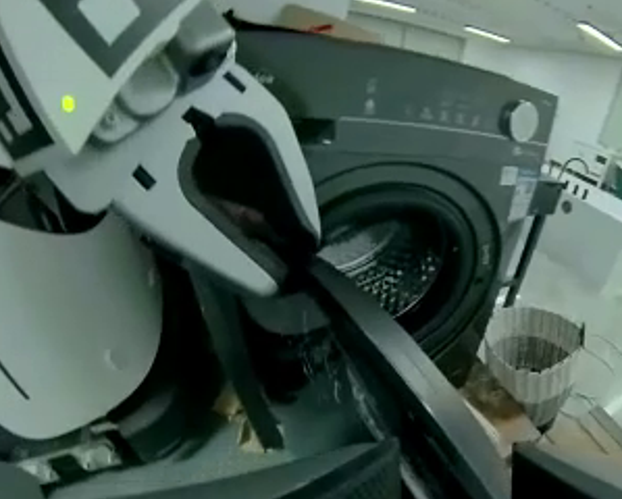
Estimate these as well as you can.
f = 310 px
The actual distance between point [467, 98] and point [462, 354] is close to 726 millimeters.
Point [462, 354] sits 817 millimeters from the camera.
From the viewpoint of this photo, point [221, 464] is 954 millimeters away.
The camera is separated from point [340, 92] by 357 millimeters.
Measured from the camera, point [577, 277] is 2148 millimeters away.
